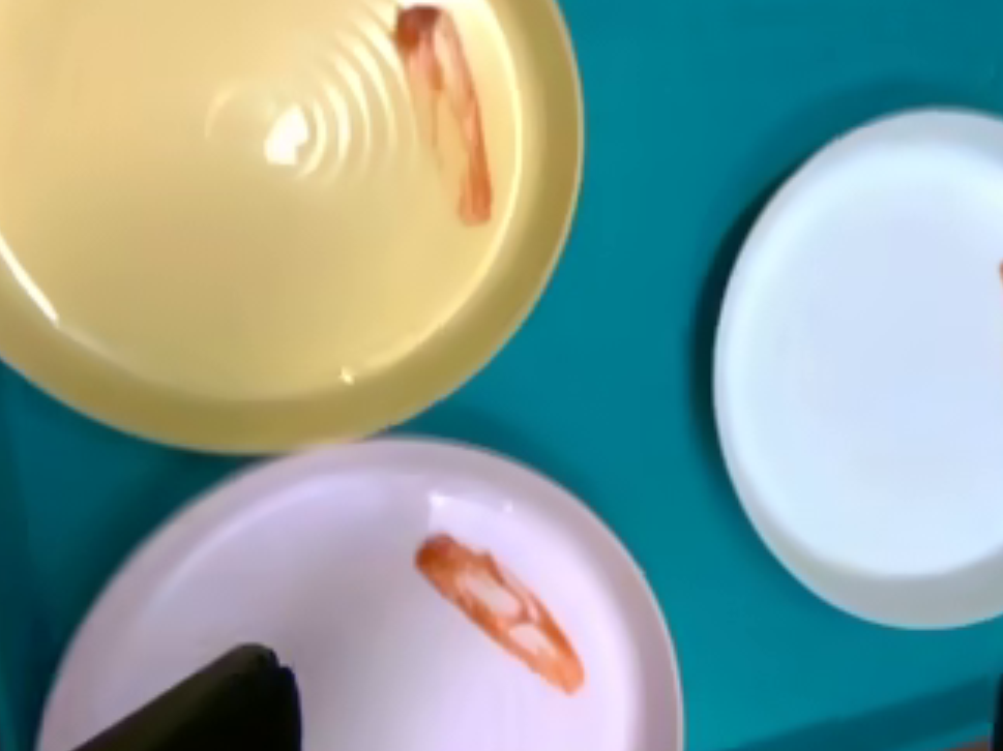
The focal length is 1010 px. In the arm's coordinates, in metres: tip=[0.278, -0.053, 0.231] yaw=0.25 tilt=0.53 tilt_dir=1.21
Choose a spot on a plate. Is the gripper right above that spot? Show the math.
Plate: at (933, 336)
Spot straight below the gripper: (411, 428)
Offset right in the picture: about 0.194 m
Offset up in the picture: about 0.027 m
Picture right, in the arm's axes = (cos(yaw), sin(yaw)) = (cos(0.25), sin(0.25)) = (0.969, 0.247)
Picture up, in the arm's axes = (-sin(yaw), cos(yaw)) = (-0.247, 0.969)
Move = offset right * picture right + offset up * picture up = 0.194 * (0.969, 0.247) + 0.027 * (-0.247, 0.969) = (0.181, 0.074) m
Goal = tip + move = (0.278, -0.053) + (0.181, 0.074) = (0.459, 0.021) m
Length of the move = sqrt(0.181^2 + 0.074^2) = 0.196 m
Lined up (within 0.02 m)? 0.196 >= 0.02, so no
